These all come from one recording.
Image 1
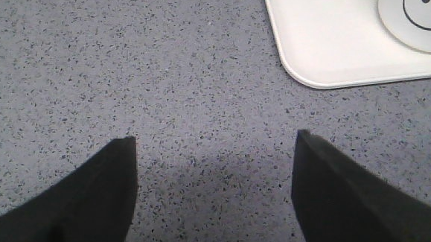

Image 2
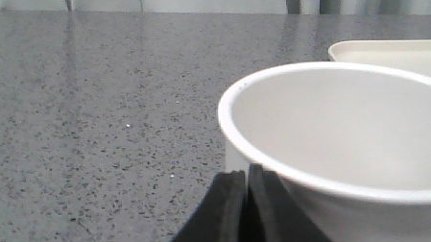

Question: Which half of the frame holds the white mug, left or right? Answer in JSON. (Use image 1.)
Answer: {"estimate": "right"}

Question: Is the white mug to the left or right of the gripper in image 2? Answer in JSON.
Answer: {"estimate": "right"}

